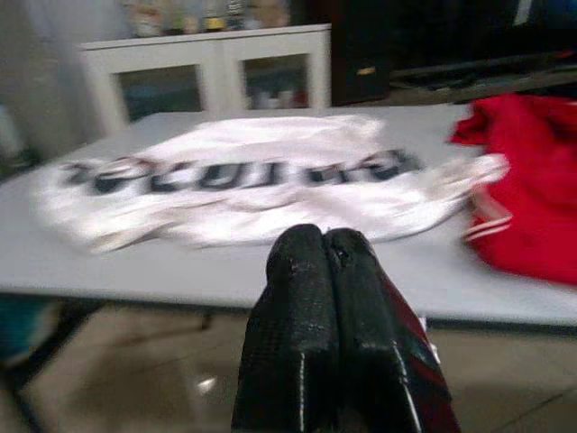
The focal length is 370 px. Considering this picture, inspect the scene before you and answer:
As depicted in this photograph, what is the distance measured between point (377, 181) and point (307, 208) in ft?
0.316

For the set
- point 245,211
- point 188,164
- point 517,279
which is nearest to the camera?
point 517,279

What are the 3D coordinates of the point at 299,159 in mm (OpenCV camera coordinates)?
(15, -87, 559)

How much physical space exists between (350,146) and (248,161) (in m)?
0.168

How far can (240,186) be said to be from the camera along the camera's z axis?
464 mm

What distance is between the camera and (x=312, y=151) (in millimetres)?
593

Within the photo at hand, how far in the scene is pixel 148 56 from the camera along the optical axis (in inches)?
41.08

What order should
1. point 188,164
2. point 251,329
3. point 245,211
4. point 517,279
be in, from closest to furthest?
1. point 251,329
2. point 517,279
3. point 245,211
4. point 188,164

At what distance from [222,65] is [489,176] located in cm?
94.4

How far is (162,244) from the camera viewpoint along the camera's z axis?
370 mm

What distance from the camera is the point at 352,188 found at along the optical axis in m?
0.427

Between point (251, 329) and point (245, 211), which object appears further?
point (245, 211)

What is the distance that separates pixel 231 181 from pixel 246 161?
101 millimetres

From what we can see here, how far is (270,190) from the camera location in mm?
448

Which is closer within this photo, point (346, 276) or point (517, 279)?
point (346, 276)

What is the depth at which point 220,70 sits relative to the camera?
3.724 ft

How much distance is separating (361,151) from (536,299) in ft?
1.127

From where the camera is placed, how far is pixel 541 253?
288 mm

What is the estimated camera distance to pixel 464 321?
25.8cm

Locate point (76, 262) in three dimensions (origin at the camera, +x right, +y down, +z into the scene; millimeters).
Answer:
(-205, 45, 349)

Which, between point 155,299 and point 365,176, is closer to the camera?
point 155,299

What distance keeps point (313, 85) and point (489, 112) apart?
0.770 meters

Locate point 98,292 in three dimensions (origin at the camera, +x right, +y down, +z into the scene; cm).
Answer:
(-16.2, 6.5, 30.9)
